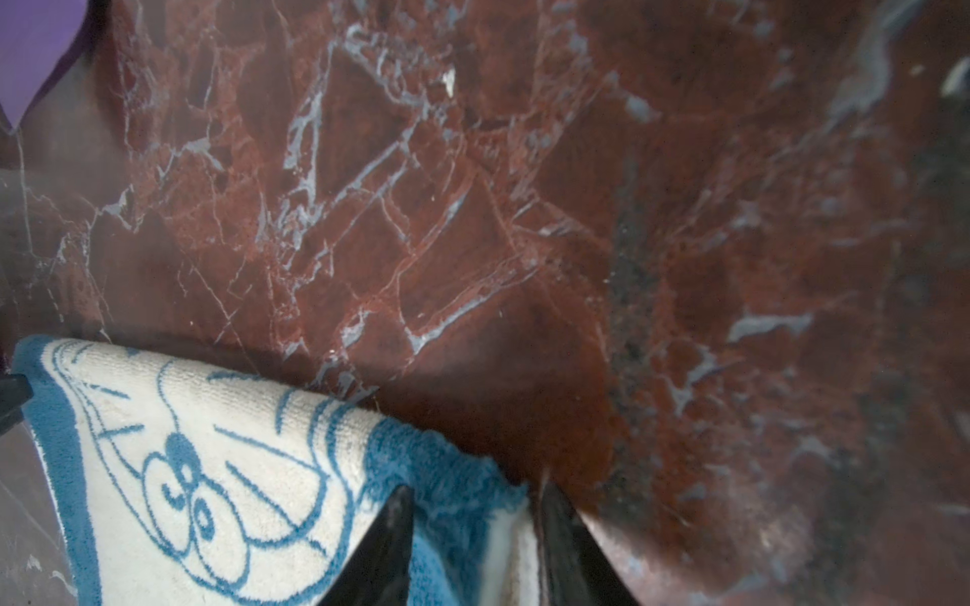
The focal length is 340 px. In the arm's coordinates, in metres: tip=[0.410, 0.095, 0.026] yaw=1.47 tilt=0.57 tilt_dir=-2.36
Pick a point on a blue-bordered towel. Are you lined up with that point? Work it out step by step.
Blue-bordered towel: at (224, 481)
Spot straight below the gripper: (470, 498)
Error right in the picture: about -0.125 m
Error up in the picture: about -0.031 m, after correcting for the viewing angle (in raw pixels, the point is above the landing spot)
Picture right, in the arm's axes = (cos(yaw), sin(yaw)) = (cos(1.47), sin(1.47)) = (0.101, 0.995)
Picture up, in the arm's axes = (-sin(yaw), cos(yaw)) = (-0.995, 0.101)
Move = error right * picture right + error up * picture up = -0.125 * (0.101, 0.995) + (-0.031) * (-0.995, 0.101) = (0.018, -0.128) m
New position = tip + move = (0.410, 0.095) + (0.018, -0.128) = (0.428, -0.033) m
Length of the move = sqrt(0.018^2 + (-0.128)^2) = 0.129 m
Lined up (within 0.02 m)? 0.129 >= 0.02, so no
